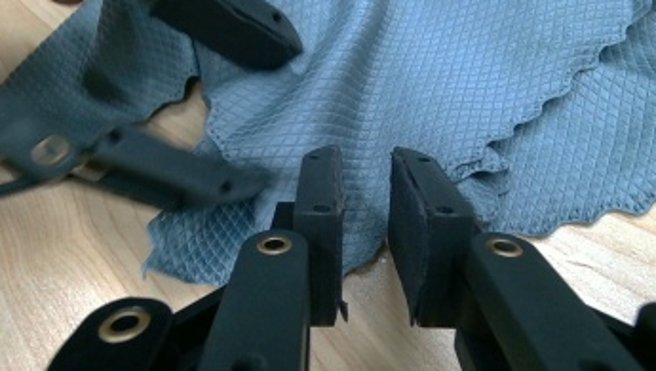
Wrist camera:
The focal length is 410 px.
For this image, determine the depth of point 225,8. Reply in plain English. From the lens, point 225,8 is about 11.5cm away.
Distance of point 504,208 from the lens? Reply in plain English. The z-distance from the camera to point 504,208 is 11.6cm.
is point 48,191 closer than 6.9cm to the camera no
